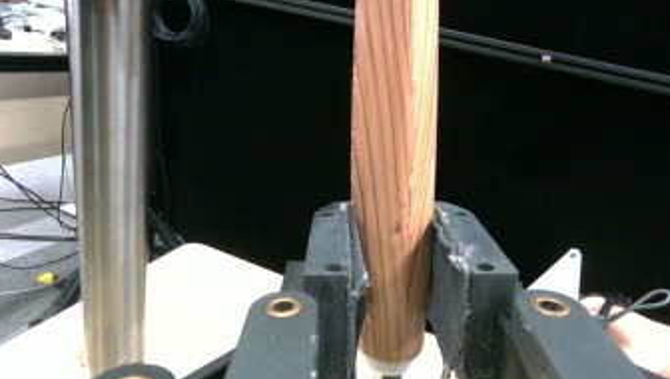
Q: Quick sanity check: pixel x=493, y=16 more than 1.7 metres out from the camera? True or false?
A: false
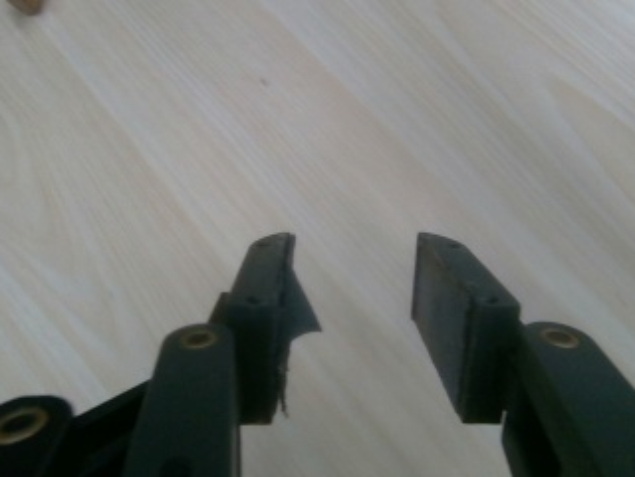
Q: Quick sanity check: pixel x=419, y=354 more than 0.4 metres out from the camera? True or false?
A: false
